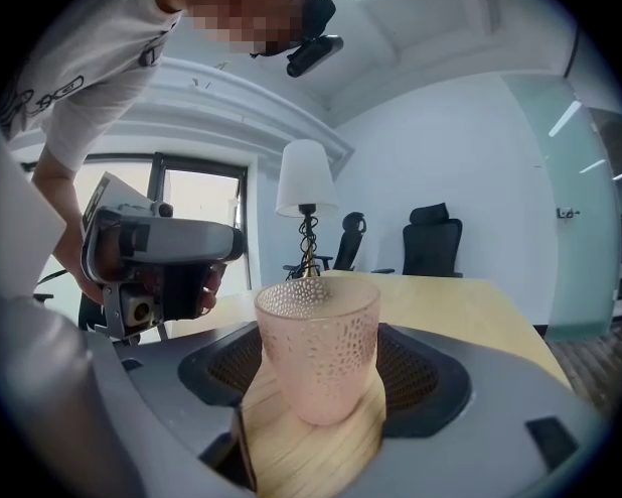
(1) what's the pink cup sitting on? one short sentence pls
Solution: The pink cup is on a wooden surface.
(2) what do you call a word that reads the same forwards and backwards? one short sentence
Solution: It is called a palindrome.
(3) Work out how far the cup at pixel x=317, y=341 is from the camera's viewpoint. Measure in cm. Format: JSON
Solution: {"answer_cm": 6}
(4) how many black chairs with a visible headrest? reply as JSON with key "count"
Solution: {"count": 2}
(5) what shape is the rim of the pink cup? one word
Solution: Round
